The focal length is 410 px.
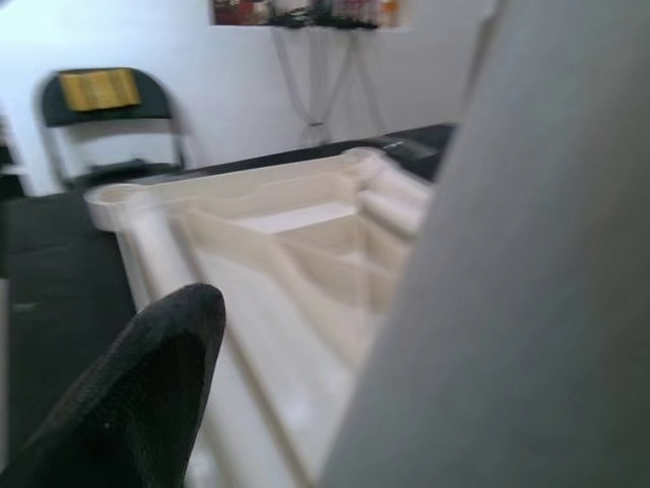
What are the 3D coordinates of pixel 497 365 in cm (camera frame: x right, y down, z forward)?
(4.6, 3.4, 11.1)

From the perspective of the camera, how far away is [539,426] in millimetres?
109

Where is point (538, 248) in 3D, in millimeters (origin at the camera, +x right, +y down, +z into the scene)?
(54, 2, 105)

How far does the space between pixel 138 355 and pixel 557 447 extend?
0.350ft

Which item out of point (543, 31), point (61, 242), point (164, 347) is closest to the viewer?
point (164, 347)

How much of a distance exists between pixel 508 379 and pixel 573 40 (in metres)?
0.085

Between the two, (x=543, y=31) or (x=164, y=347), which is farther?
(x=543, y=31)

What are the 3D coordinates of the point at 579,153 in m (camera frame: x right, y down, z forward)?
(0.060, -0.020, 0.096)

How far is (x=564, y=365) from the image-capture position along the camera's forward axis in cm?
10.5

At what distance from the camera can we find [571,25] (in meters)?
0.094

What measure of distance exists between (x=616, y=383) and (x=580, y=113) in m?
0.071

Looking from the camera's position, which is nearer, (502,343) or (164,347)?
(164,347)

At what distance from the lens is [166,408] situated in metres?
0.071

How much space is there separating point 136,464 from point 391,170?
38.0 cm

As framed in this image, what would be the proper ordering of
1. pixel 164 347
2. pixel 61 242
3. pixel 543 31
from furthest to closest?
pixel 61 242
pixel 543 31
pixel 164 347

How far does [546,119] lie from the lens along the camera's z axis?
0.328 ft

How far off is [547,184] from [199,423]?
9.6 centimetres

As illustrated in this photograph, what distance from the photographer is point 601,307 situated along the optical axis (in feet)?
0.330

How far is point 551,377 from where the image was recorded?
0.107 m

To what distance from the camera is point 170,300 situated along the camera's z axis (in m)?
0.082

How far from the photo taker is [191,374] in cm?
7.9

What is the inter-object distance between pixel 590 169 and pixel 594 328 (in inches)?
1.54

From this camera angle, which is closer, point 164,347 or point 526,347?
point 164,347
